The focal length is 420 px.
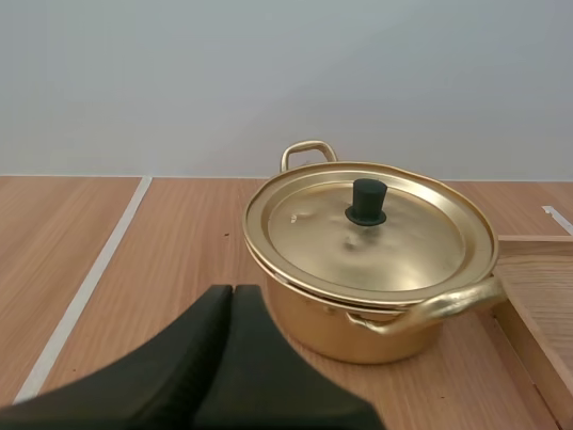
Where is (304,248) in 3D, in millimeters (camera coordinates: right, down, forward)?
(11, 21, 263)

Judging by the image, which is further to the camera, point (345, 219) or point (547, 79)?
point (547, 79)

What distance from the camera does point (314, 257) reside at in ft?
0.836

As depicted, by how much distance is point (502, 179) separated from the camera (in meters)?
0.501

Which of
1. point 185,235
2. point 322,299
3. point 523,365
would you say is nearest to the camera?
point 322,299

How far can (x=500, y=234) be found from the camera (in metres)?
0.406

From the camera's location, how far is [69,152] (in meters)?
0.471

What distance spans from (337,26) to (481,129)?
0.202m

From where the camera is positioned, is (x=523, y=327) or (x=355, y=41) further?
(x=355, y=41)

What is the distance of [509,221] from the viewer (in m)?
0.425

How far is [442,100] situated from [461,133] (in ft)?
0.158

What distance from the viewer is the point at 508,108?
45.2 centimetres

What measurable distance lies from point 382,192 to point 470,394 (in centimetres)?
13.4

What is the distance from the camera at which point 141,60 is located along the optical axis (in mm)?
416

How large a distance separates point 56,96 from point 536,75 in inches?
20.15

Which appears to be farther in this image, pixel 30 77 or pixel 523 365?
pixel 30 77

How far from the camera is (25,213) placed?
415mm

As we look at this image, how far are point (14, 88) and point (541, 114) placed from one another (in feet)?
1.883

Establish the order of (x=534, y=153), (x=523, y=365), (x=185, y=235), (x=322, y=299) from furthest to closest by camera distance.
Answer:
(x=534, y=153) → (x=185, y=235) → (x=523, y=365) → (x=322, y=299)

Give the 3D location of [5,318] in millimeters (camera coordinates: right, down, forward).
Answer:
(-204, 75, 298)

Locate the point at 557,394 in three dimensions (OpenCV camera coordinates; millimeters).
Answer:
(156, 103, 243)

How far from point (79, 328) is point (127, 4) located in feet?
0.979

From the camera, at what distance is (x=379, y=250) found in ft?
0.843
